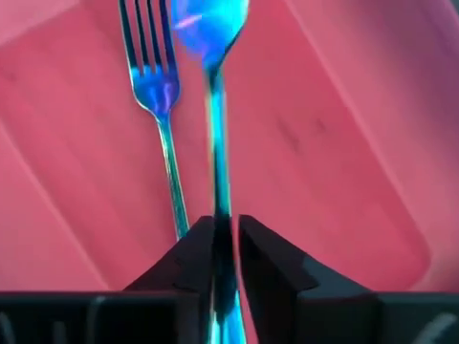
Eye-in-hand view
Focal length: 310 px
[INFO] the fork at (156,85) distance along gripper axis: 2.8 inches
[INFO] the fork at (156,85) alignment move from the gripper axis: left 1.3 inches, up 1.7 inches
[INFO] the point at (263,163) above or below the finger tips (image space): above
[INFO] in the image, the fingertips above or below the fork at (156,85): below
